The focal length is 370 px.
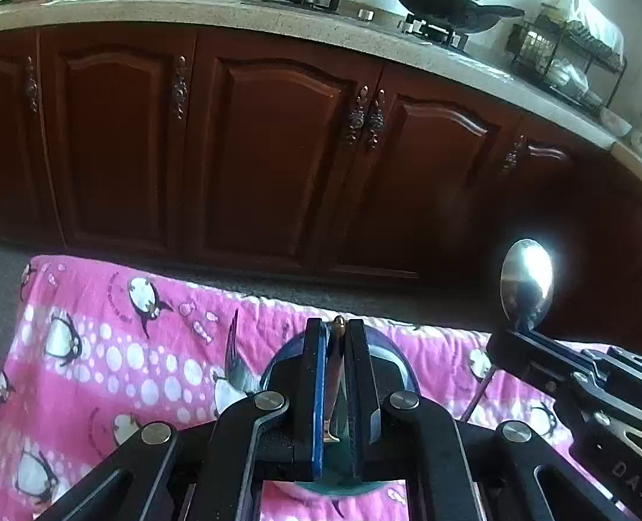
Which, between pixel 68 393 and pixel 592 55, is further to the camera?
pixel 592 55

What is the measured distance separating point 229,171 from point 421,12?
26.63 inches

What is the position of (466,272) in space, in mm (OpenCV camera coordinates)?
(499, 43, 1183)

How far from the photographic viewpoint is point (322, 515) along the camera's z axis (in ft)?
0.901

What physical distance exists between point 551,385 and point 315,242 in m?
0.919

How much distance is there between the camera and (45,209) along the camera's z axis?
0.833 m

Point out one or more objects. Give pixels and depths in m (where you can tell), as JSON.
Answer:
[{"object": "pink penguin cloth", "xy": [130, 361], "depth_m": 0.315}, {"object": "spoon", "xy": [526, 283], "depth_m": 0.149}, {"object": "thin golden-handled utensil", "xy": [338, 361]}]

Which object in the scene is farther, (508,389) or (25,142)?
(25,142)

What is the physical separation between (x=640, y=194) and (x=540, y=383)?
1.044 metres

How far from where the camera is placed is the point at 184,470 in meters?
0.064

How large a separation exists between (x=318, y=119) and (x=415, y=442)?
2.584 ft

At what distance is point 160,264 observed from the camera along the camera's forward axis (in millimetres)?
1036

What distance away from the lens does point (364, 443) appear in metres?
0.072

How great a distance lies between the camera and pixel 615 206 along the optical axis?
82.9 cm

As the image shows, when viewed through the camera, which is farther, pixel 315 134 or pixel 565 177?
pixel 565 177

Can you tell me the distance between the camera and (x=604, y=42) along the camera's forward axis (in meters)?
0.881

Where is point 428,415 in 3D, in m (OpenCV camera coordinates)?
(0.024, 0.035, 0.074)

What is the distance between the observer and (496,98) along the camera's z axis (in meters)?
0.746
